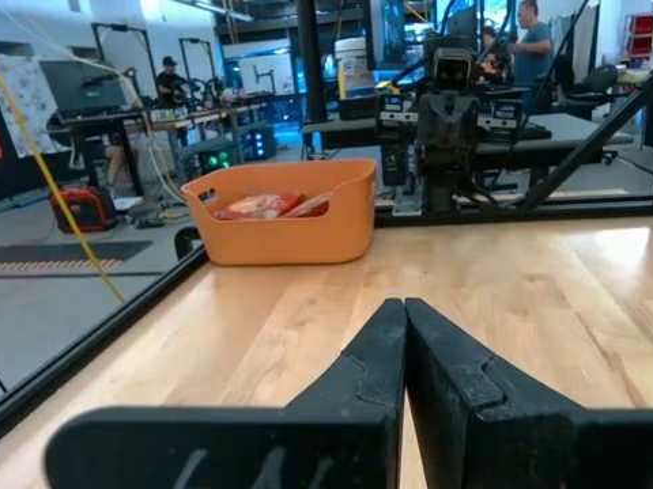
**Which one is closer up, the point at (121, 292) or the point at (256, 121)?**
The point at (121, 292) is the nearer one.

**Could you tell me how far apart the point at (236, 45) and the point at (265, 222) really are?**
My estimate is 4.78 m.

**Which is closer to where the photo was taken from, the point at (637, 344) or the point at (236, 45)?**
That would be the point at (637, 344).

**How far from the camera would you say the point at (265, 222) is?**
I'd say 0.62 m.

